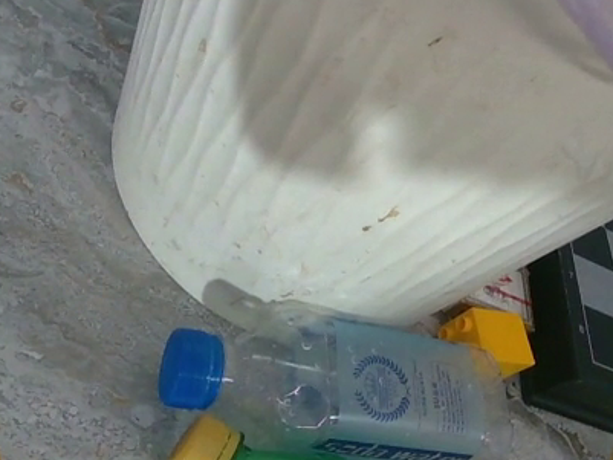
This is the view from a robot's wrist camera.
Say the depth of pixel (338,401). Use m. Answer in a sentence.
Relative to the camera, pixel (338,401) sits at a depth of 0.24m.
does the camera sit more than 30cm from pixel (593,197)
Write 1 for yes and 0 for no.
0
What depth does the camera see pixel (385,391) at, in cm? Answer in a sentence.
Pixel (385,391) is at a depth of 25cm.
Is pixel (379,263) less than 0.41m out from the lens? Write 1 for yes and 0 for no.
1
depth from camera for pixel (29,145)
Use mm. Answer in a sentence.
From the viewpoint of this photo, pixel (29,145) is 297mm away.
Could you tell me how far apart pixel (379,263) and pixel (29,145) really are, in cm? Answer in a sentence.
The distance of pixel (379,263) from pixel (29,145) is about 19cm.
